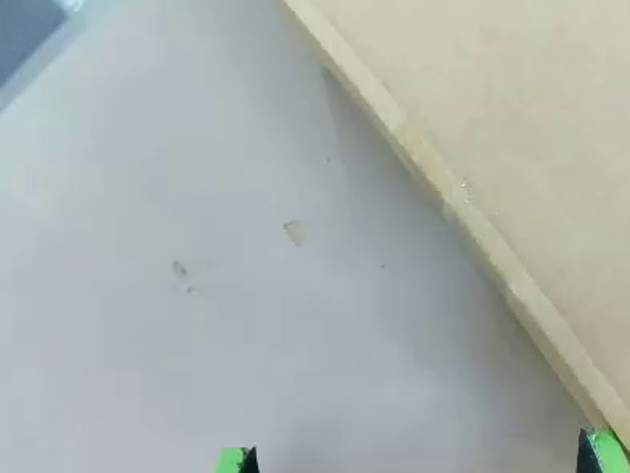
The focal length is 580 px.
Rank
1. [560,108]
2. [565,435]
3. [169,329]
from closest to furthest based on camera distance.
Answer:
1. [560,108]
2. [565,435]
3. [169,329]

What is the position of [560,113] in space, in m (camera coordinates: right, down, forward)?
(0.054, -0.029, 0.121)

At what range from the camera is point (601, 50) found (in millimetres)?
111

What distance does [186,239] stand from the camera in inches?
10.73

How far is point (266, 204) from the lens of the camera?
264 millimetres

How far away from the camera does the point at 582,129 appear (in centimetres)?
11.8

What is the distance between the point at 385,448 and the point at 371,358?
0.126 ft

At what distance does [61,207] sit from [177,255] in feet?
0.272

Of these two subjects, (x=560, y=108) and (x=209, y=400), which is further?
(x=209, y=400)

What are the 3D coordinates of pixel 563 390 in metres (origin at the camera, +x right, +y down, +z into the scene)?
(0.100, 0.061, 0.212)

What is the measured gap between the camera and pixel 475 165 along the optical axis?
0.138 m

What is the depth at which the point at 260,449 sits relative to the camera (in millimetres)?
243

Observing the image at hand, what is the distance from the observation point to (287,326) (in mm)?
250

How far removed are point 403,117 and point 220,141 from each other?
14.6cm

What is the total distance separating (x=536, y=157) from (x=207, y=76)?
203 mm

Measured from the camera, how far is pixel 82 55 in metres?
0.319

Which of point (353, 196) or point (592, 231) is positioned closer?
point (592, 231)

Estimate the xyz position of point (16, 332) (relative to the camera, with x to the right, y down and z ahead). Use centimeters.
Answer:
(-16.9, 5.0, 29.5)

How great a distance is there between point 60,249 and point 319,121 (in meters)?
0.155

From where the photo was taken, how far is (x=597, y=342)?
0.126 metres

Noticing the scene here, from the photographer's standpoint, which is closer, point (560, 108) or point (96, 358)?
point (560, 108)

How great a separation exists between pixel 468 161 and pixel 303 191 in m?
0.128

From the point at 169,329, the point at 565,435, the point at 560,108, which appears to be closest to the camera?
the point at 560,108
